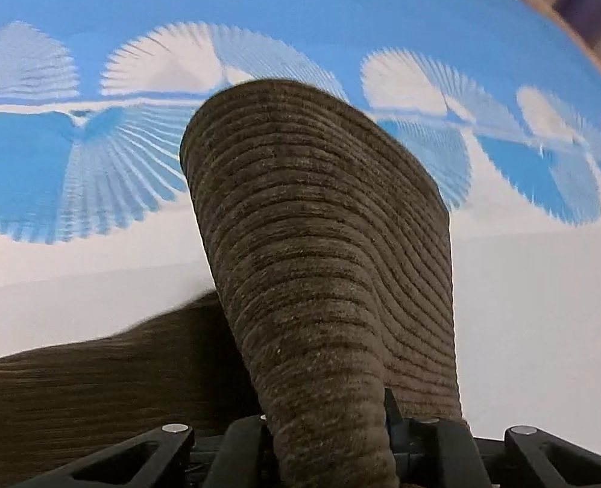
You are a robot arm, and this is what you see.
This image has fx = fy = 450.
How much distance separates the camera from the surface at (594, 400)? Use cm.

36.2cm

I want to know how far the surface at (553, 482) is from the camera. Use cm.

6.4cm

distance from camera to the surface at (143, 178)? Use cm.

35.4cm

What's the depth to the surface at (591, 396)? Use cm.

36.3cm

How far off is the surface at (536, 277) from whoever took this picture? Use cm.

43.0cm

The surface at (174, 202) — depth? Use cm.

35.0cm

